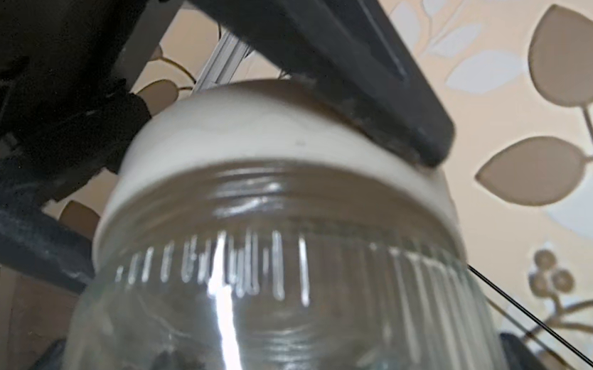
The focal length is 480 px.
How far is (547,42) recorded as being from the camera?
0.456 meters

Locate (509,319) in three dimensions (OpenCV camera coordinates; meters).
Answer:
(0.174, 0.099, 0.427)

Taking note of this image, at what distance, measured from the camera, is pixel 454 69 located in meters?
0.516

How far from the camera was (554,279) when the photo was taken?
0.411 m

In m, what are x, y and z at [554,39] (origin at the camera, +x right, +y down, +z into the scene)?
(0.245, -0.132, 0.453)

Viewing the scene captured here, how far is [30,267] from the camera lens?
0.142 metres

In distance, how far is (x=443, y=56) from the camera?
1.732 ft

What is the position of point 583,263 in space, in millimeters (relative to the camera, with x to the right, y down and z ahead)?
(223, 53, 401)

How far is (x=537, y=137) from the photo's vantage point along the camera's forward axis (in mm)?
444

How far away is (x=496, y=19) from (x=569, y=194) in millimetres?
188

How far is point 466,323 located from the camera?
0.083 m

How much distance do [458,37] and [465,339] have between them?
1.629 ft

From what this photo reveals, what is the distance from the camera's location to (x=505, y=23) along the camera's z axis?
488 mm

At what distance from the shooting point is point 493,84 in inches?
19.02
